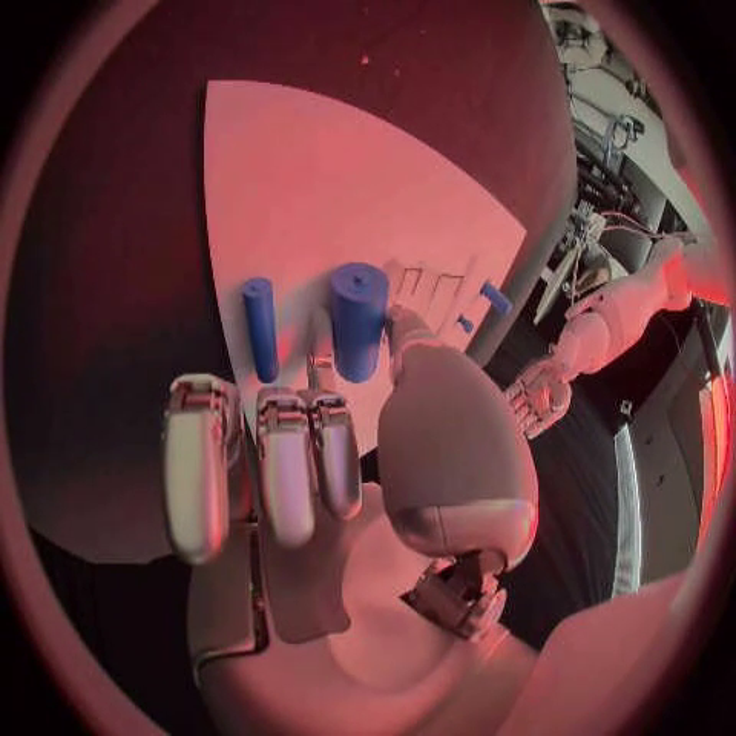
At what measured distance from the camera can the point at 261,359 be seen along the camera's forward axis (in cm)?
10.1

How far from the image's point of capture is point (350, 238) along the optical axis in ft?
0.36

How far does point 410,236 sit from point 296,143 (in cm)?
9.2

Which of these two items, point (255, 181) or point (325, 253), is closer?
point (255, 181)

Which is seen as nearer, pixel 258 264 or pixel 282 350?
pixel 258 264

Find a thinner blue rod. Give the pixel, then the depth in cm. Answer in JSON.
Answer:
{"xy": [258, 325], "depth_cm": 9.0}

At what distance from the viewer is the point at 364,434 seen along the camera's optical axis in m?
0.30

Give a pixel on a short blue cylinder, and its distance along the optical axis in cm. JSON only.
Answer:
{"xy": [356, 321], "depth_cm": 11.5}

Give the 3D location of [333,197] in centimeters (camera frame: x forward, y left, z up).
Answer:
(9.1, 1.5, 6.9)

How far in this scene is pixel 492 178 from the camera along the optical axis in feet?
0.47

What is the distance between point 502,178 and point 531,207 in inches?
5.38

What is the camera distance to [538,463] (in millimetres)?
957

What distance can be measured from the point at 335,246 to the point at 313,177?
3.4 cm

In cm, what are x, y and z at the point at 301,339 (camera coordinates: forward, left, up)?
(13.2, 4.0, 1.4)

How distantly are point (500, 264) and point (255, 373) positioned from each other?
1.065ft

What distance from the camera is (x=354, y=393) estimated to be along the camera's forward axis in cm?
21.0

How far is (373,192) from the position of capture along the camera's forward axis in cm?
10.0

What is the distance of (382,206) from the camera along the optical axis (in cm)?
10.9

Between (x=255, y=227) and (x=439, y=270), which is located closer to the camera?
(x=255, y=227)
